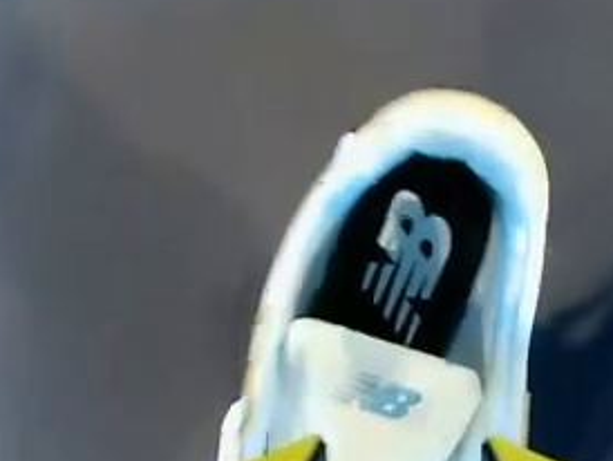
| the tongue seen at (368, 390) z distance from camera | 14.2 centimetres |
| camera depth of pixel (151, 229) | 24.7 centimetres |
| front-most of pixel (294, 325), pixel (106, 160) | pixel (294, 325) |
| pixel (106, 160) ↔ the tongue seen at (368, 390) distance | 19.7 centimetres |
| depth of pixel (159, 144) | 24.8 centimetres |
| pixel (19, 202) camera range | 26.1 centimetres |
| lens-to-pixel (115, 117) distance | 25.3 centimetres |
